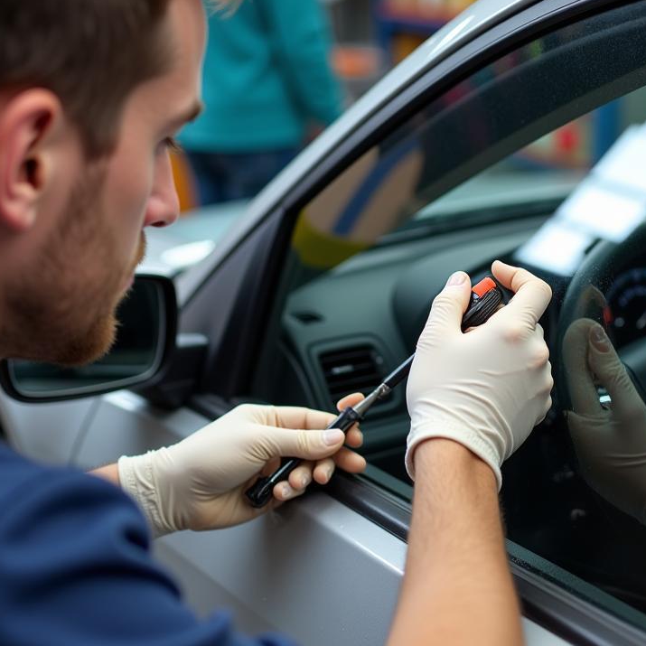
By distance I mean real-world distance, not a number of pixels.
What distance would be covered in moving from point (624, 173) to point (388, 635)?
22.9 inches

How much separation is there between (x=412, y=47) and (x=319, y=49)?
9.89 feet

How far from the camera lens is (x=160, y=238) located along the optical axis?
94.3 inches

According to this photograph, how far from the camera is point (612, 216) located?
119 centimetres

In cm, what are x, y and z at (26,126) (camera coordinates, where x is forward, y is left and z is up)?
(83, 24, 16)

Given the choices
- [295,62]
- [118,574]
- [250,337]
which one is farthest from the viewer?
[295,62]

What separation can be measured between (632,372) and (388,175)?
51 centimetres

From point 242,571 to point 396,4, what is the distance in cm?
555

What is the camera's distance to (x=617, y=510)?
3.56ft

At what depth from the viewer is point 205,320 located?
162 centimetres

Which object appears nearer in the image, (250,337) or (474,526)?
(474,526)

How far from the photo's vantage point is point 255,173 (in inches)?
151

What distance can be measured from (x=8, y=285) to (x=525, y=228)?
3.53ft

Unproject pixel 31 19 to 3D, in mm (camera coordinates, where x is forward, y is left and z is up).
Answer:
(827, 232, 242)

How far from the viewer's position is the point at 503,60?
1.21 metres

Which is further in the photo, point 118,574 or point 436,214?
point 436,214

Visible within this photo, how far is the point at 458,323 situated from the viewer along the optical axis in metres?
1.14

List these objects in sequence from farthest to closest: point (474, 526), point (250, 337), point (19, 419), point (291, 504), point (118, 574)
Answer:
point (19, 419) → point (250, 337) → point (291, 504) → point (474, 526) → point (118, 574)

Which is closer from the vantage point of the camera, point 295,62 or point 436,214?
point 436,214

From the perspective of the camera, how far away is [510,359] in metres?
1.10

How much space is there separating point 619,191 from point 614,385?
0.23 meters

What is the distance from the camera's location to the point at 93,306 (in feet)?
3.22

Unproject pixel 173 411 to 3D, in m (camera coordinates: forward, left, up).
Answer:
(1.58, 0.22, -0.13)
